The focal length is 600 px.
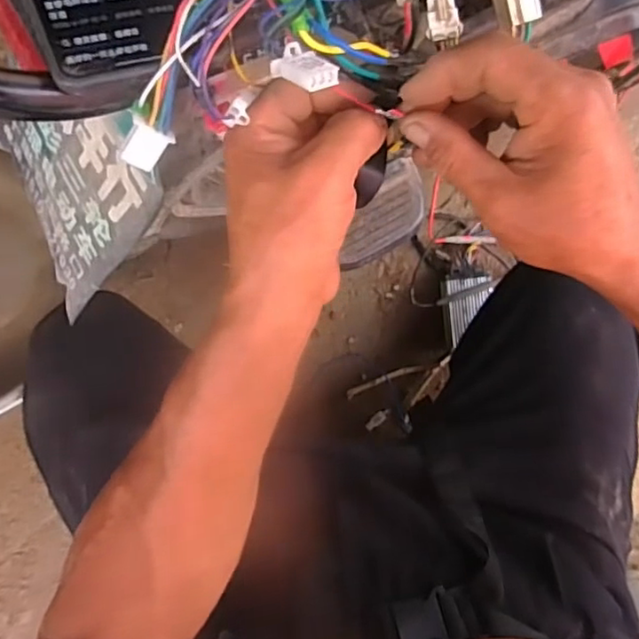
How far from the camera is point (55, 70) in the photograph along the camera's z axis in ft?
0.85

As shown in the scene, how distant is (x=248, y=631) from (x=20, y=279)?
2.075 ft

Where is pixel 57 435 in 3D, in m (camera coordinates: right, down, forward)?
(-0.237, 0.104, 0.590)

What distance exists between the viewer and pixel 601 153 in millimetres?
241

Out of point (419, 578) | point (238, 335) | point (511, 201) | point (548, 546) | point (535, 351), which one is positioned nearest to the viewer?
point (511, 201)

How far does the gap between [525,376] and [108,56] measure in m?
0.46

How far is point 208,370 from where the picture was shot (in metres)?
0.30

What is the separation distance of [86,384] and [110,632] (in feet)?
0.88

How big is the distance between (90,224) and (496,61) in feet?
1.22

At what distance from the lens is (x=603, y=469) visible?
1.763 feet

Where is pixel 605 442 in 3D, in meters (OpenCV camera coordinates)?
(0.274, 0.116, 0.548)

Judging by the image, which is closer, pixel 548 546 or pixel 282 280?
pixel 282 280

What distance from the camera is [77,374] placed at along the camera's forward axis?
569mm

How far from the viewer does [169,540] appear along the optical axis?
33.8 centimetres

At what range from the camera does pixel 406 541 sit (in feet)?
1.59

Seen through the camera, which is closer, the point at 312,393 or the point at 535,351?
the point at 535,351

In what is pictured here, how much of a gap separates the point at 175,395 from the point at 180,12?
0.589 ft

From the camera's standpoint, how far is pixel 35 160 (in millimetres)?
548

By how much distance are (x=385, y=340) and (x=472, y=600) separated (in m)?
0.47

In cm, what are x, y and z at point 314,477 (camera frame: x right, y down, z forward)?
(-0.1, 14.4, 56.9)

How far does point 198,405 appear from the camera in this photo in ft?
1.03

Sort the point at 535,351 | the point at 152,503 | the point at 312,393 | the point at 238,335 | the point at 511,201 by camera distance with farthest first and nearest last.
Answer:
the point at 312,393 → the point at 535,351 → the point at 152,503 → the point at 238,335 → the point at 511,201

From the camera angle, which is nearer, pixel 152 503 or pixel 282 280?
pixel 282 280
